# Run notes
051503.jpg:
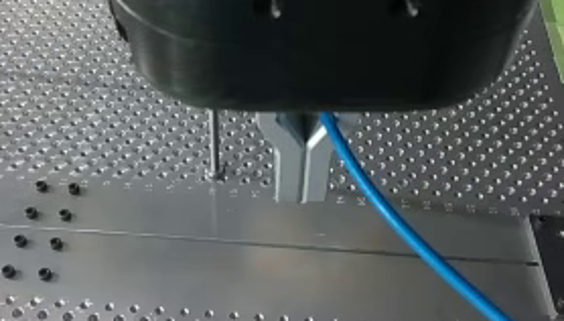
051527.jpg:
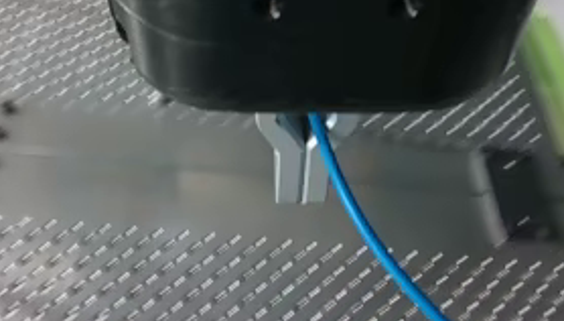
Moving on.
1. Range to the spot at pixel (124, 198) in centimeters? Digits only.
48.6
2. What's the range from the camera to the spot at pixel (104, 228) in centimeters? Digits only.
46.8
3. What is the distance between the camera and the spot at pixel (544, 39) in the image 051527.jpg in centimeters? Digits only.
69.6
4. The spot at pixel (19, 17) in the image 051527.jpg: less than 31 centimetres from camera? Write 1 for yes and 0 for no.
0
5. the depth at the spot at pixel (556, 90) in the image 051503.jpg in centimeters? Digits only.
69.9
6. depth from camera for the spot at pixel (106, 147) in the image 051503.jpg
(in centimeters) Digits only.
60.2
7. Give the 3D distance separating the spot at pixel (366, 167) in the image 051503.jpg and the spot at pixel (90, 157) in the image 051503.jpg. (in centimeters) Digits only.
26.9
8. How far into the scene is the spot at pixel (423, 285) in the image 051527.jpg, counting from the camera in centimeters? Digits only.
47.7
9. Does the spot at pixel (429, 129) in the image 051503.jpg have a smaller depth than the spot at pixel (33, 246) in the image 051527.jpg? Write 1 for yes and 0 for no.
0
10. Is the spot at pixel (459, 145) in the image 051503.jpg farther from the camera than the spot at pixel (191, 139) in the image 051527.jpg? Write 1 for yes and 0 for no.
1
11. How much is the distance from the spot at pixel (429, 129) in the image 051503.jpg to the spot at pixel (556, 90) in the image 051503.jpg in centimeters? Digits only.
16.6
